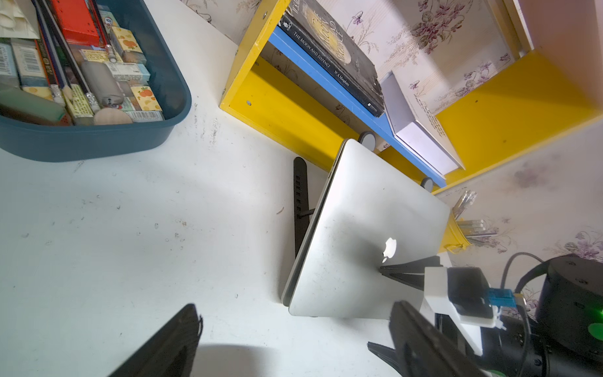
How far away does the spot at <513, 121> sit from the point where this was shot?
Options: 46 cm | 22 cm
46 cm
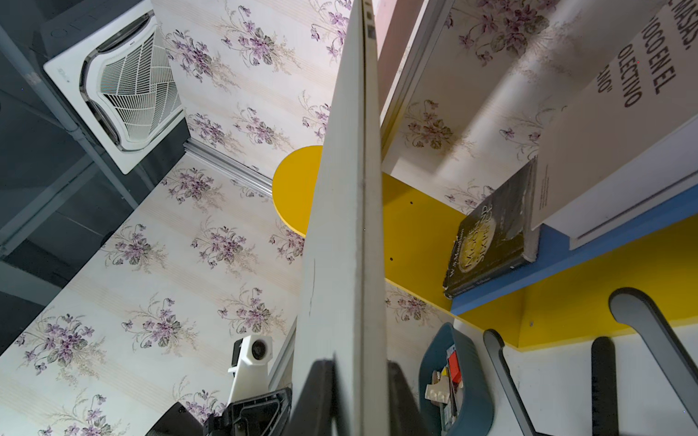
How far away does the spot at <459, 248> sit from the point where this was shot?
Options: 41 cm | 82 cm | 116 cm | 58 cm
58 cm
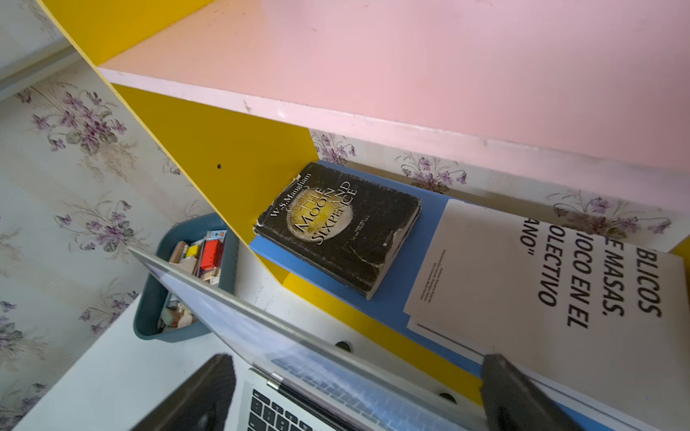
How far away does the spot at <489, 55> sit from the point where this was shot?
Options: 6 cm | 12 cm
12 cm
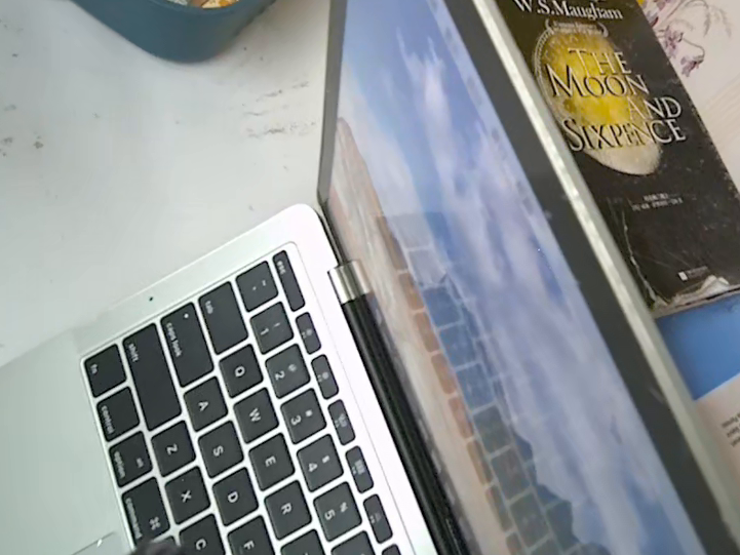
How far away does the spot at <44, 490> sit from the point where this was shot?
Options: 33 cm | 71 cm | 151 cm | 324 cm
33 cm
